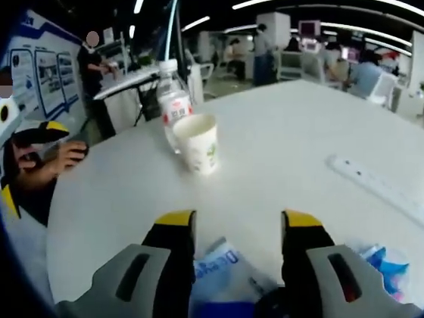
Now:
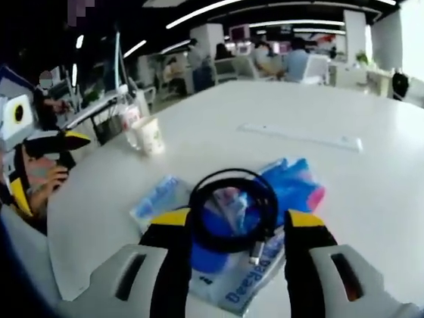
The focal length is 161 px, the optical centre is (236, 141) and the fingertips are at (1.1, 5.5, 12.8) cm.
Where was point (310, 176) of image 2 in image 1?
[407, 281]
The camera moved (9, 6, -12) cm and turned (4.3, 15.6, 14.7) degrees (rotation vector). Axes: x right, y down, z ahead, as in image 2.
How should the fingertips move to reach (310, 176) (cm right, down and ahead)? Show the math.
Same point in image 1: (407, 281)
Lens distortion: too large to triangulate
Depth by eye ≈ 20.5 cm
Right of the camera ≈ 10.4 cm
Down from the camera ≈ 4.9 cm
Offset = (right, down, depth) − fingertips = (10.4, 4.9, 20.5) − (1.1, 5.5, 12.8) = (9.3, -0.6, 7.7) cm
Between the fingers? no
